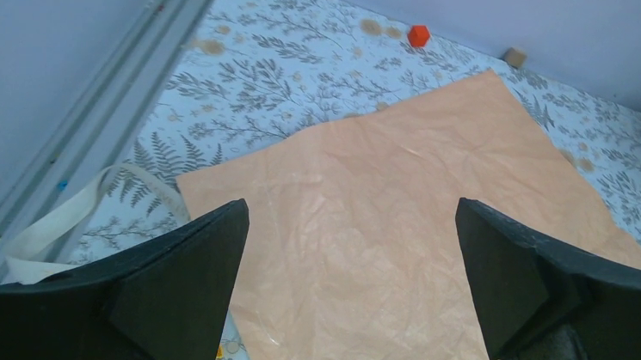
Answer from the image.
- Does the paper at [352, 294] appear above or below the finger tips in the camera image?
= below
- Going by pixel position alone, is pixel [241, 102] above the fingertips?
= yes
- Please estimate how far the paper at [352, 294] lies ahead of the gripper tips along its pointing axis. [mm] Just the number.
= 62
